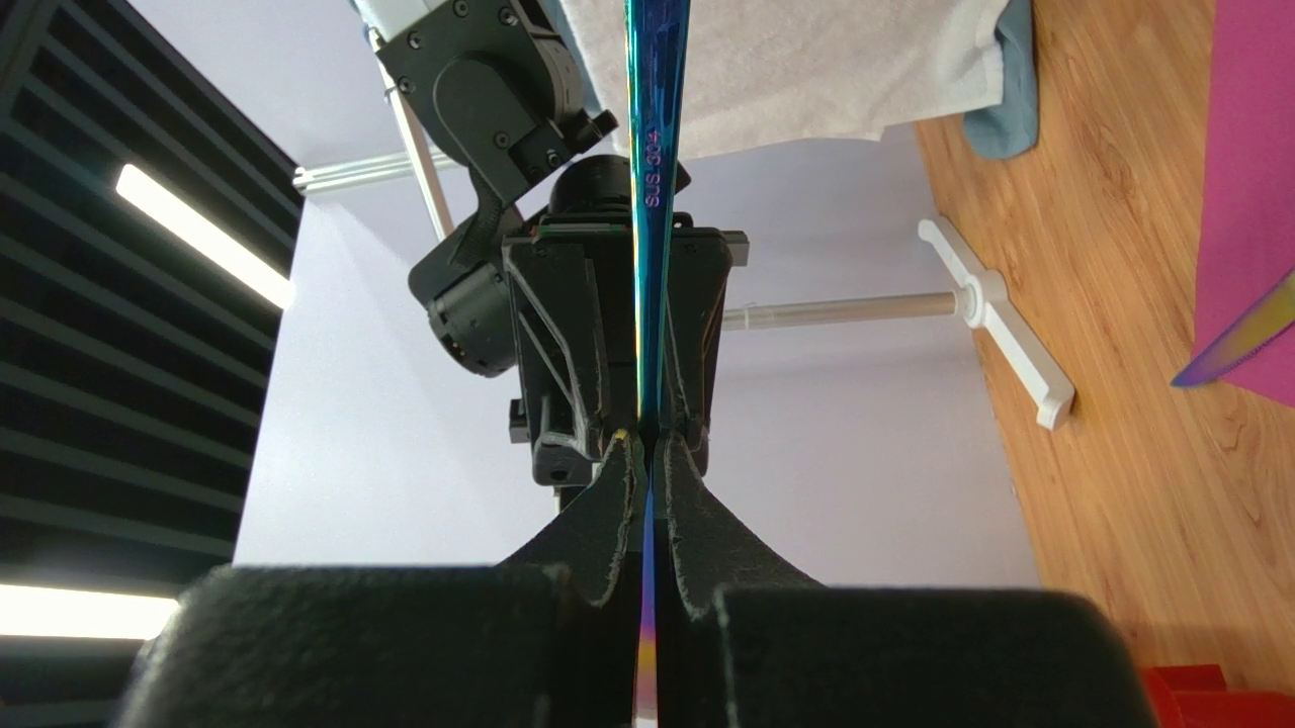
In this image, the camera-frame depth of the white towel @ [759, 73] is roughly 59.7cm.
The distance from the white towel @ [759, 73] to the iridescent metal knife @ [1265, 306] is 41.9cm.
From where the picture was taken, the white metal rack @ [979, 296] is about 64.9cm away.
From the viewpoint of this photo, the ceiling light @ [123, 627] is 242.5cm away.
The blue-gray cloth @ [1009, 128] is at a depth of 57.6cm.
